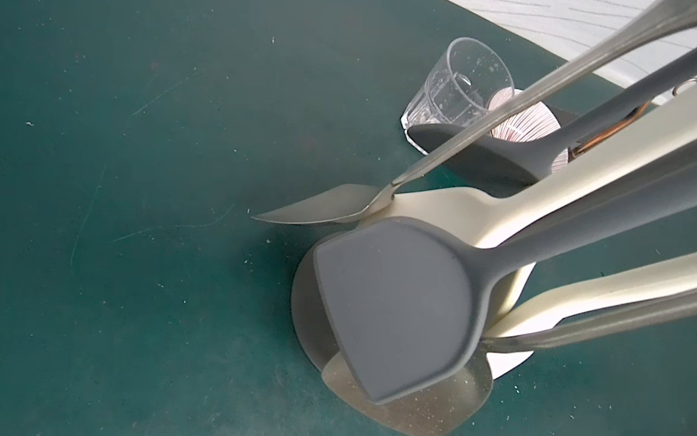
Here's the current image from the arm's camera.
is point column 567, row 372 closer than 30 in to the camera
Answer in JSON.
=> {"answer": true}
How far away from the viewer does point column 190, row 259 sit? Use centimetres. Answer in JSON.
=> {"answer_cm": 31.0}
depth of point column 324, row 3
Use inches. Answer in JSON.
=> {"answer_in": 19.6}
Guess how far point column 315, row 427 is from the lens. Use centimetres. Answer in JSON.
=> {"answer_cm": 30.7}
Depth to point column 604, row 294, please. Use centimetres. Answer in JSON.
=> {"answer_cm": 19.1}
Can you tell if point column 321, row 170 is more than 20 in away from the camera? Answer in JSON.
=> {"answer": false}
